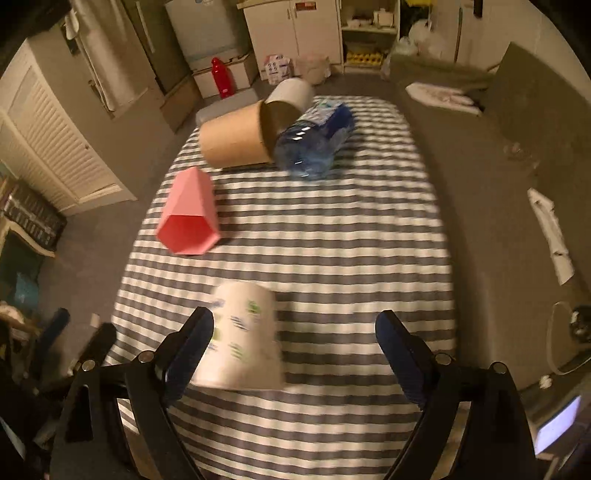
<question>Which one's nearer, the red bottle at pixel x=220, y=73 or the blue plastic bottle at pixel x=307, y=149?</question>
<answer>the blue plastic bottle</answer>
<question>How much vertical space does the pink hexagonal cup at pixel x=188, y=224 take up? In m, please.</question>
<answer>0.066 m</answer>
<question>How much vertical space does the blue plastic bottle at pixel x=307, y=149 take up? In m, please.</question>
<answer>0.065 m</answer>
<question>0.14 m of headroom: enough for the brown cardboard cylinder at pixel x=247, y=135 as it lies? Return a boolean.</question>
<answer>true</answer>
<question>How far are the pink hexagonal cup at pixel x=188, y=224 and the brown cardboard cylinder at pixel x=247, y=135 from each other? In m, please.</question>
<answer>0.121 m</answer>
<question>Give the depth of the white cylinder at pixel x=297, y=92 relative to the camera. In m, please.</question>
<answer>0.282 m</answer>
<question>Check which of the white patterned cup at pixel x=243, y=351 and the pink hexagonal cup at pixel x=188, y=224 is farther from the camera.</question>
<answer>the pink hexagonal cup</answer>
